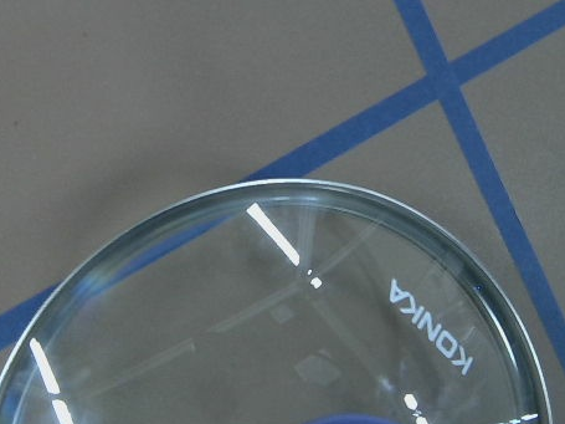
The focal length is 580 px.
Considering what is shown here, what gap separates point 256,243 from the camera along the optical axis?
0.202 meters

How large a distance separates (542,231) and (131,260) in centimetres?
16.3

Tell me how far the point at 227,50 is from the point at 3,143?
79 mm

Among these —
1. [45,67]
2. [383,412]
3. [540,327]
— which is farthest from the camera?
[540,327]

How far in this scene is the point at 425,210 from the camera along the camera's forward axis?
0.222 meters

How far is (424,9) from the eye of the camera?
0.213 m

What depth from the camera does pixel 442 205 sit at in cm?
22.4

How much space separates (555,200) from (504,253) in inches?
1.24

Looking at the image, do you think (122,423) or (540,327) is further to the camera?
(540,327)

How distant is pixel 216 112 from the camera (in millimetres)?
198

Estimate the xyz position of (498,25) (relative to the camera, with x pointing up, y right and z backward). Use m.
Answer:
(0.073, 0.085, -0.221)

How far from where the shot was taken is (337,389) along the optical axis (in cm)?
21.1

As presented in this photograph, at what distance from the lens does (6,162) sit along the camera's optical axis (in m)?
0.184

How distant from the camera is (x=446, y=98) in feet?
0.719

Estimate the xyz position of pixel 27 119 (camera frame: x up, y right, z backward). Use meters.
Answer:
(0.029, -0.081, -0.184)

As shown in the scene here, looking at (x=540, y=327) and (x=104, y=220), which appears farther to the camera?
(x=540, y=327)

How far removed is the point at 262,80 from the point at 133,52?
4.4 cm

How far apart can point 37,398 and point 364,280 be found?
0.380 ft

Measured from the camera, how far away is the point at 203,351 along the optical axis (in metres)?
0.201

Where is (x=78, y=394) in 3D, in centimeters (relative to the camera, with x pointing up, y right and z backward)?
(-6.0, -6.7, -19.3)

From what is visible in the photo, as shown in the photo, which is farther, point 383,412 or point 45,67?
point 383,412

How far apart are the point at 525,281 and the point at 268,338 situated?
0.110m

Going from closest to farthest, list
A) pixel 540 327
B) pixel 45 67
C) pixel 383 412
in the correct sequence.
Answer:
pixel 45 67 → pixel 383 412 → pixel 540 327
